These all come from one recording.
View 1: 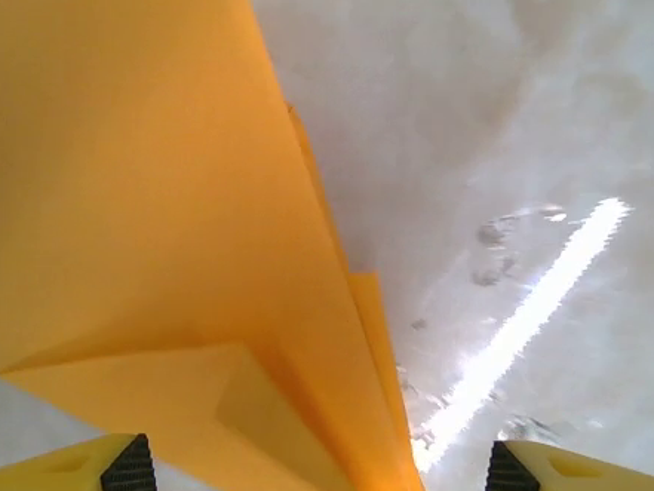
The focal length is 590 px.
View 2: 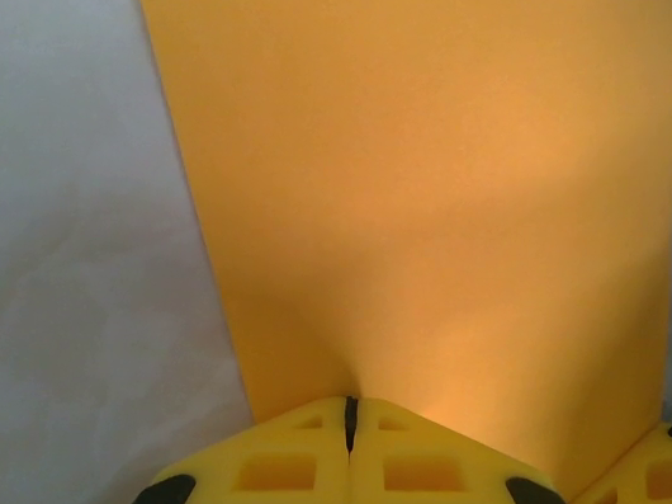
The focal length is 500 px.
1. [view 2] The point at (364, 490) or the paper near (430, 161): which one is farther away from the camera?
paper near (430, 161)
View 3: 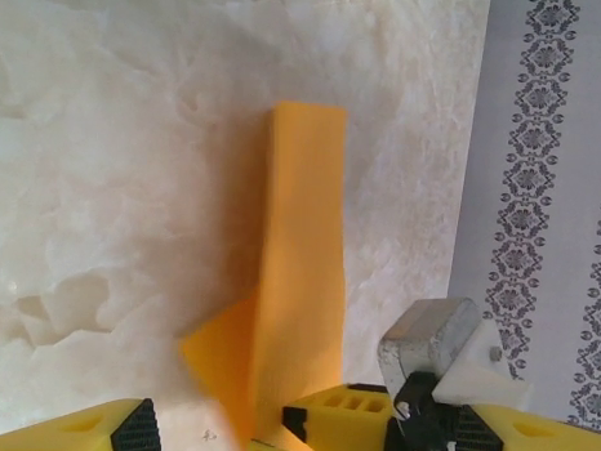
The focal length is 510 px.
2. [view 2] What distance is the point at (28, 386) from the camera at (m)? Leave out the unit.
0.068
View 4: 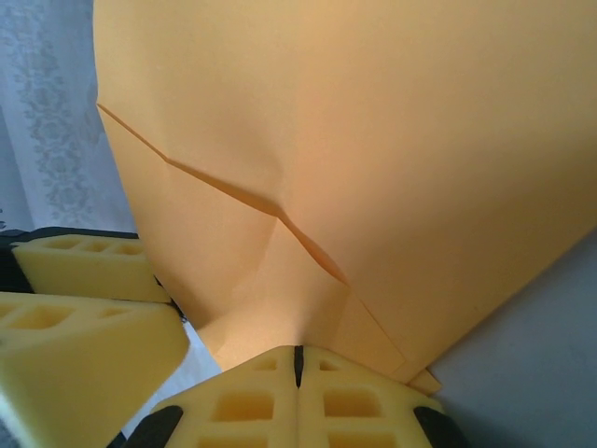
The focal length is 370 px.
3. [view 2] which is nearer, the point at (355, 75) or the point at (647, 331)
point at (355, 75)
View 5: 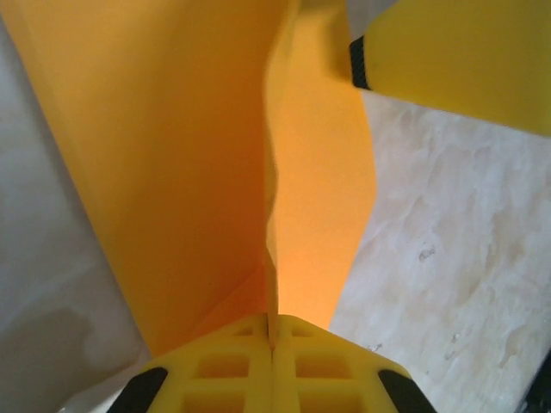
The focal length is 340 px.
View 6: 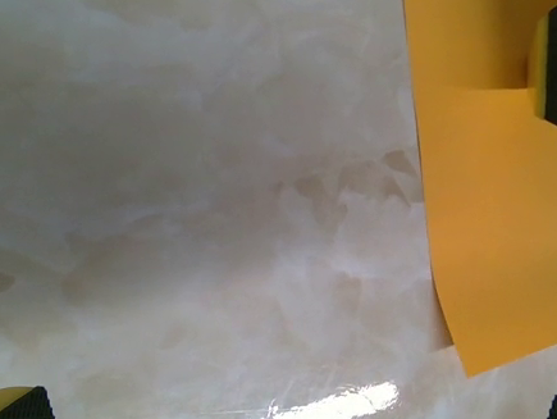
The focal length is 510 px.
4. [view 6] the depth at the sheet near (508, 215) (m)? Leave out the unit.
0.203
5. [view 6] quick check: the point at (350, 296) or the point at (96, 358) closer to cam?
point at (96, 358)
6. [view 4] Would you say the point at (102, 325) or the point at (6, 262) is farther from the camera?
point at (6, 262)
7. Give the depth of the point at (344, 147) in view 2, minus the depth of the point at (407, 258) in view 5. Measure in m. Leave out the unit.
-0.082
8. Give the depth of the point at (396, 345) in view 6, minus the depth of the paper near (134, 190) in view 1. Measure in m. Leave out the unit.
0.048
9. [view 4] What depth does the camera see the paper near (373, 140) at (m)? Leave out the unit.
0.063
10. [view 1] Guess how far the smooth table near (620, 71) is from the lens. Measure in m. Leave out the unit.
0.148
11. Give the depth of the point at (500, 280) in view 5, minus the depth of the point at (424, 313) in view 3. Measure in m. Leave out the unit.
0.043
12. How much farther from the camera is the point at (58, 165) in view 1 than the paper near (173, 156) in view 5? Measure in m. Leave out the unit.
0.047
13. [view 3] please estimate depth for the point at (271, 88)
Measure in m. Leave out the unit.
0.299
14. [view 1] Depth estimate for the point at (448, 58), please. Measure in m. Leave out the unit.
0.146
